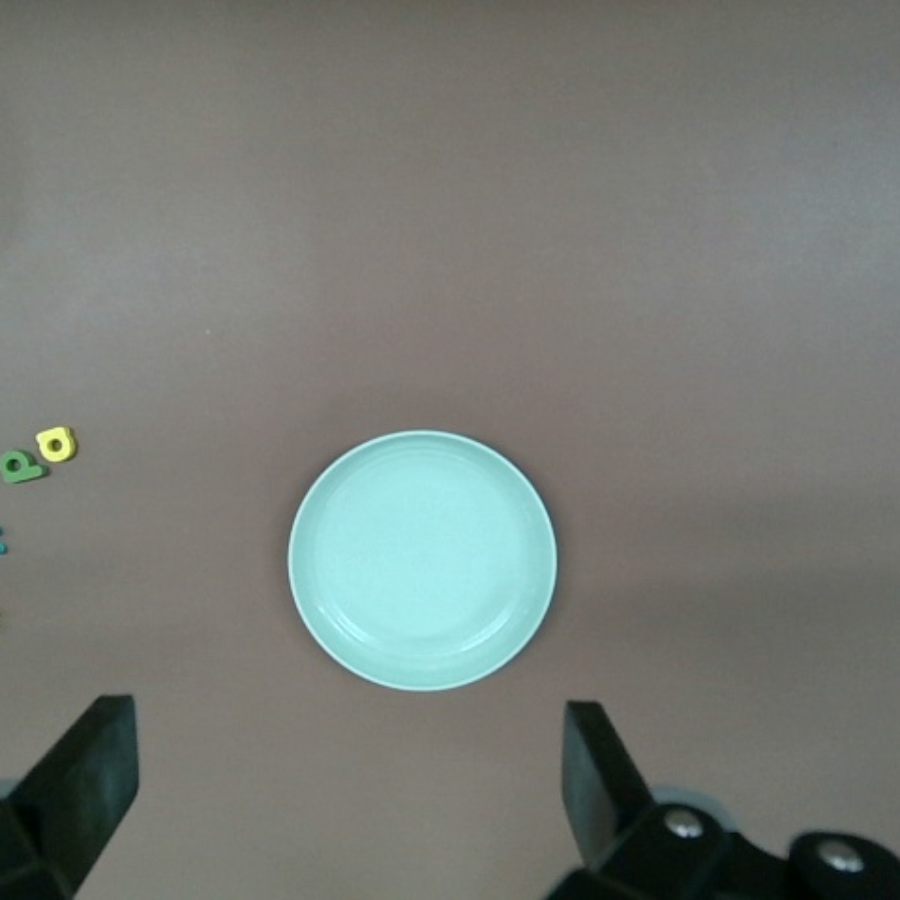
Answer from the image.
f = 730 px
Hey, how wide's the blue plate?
About 19.7 cm.
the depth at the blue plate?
About 55.5 cm.
